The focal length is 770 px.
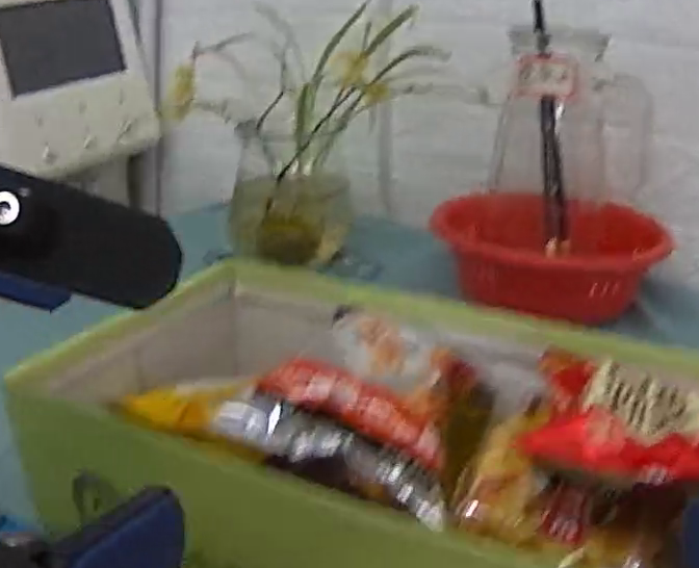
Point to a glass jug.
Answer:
[568, 117]

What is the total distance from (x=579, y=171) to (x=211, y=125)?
17.26 inches

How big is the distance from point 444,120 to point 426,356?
1.452ft

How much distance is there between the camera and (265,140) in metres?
0.664

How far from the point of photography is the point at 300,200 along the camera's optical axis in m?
0.652

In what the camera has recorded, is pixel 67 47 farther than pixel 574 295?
Yes

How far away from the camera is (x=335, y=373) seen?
30.3 centimetres

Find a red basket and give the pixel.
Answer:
(552, 247)

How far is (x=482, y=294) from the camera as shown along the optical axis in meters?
0.569

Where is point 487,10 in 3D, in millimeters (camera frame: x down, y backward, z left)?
(-245, -655, -119)

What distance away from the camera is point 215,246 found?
73.4cm

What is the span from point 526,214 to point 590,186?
0.057m

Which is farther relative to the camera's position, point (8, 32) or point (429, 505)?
point (8, 32)

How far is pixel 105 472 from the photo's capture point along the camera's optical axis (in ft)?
0.921

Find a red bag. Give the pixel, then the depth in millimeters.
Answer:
(636,423), 244 millimeters

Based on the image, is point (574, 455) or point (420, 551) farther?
point (574, 455)

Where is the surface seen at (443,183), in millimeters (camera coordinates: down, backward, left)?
(-96, -733, -89)

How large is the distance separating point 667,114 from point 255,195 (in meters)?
0.356

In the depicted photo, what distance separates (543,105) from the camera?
0.572 metres

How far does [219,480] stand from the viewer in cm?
24.6
